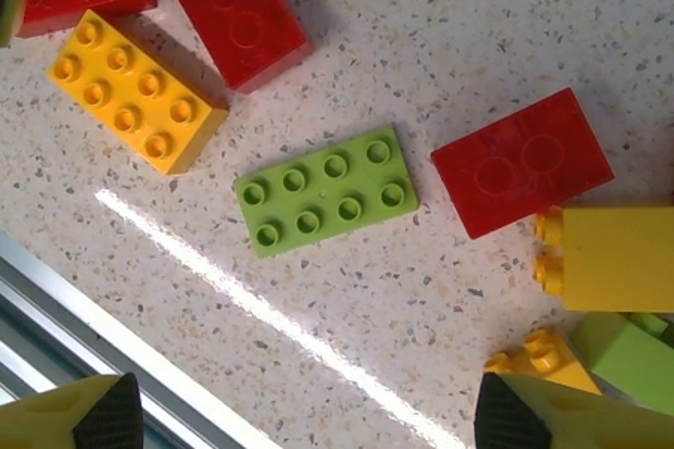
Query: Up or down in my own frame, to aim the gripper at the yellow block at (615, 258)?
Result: For pointing at the yellow block at (615, 258), the required vertical shift in the gripper's own frame is down.
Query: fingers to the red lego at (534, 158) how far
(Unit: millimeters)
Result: Distance from the claw tips to the red lego at (534, 158) is estimated at 125 millimeters.
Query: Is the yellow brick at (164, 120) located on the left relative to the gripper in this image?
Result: Yes.
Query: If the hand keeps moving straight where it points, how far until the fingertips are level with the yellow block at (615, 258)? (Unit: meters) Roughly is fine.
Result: Moving straight along its axis, the tool tip reaches the level of the yellow block at (615, 258) after 0.08 meters.
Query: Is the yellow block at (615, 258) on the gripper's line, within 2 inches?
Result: No.
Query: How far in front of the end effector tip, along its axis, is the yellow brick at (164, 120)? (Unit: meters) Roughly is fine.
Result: Ignoring sideways offset, the yellow brick at (164, 120) is ahead of the fingertips along the tool axis by 0.14 meters.
